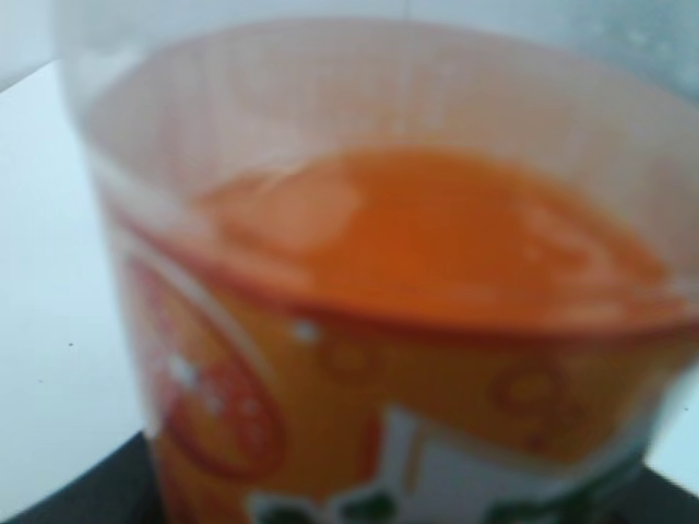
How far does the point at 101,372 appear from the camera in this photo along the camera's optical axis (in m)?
0.201

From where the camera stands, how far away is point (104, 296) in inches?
9.08

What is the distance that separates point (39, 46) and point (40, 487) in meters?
0.303

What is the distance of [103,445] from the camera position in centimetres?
17.8

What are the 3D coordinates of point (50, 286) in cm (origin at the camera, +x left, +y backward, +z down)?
(13.0, -23.5, 1.8)

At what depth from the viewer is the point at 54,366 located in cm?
20.4

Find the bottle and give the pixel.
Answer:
(382, 326)

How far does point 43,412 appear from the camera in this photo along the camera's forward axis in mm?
189

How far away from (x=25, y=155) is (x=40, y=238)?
8.0 centimetres

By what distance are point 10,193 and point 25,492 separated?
177mm

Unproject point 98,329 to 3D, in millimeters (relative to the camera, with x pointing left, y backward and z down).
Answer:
(100, -217, 34)

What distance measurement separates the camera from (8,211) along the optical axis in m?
0.276

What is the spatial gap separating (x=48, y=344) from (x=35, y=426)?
3.7 centimetres

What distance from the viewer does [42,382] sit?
0.198 m

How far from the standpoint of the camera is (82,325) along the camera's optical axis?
218mm
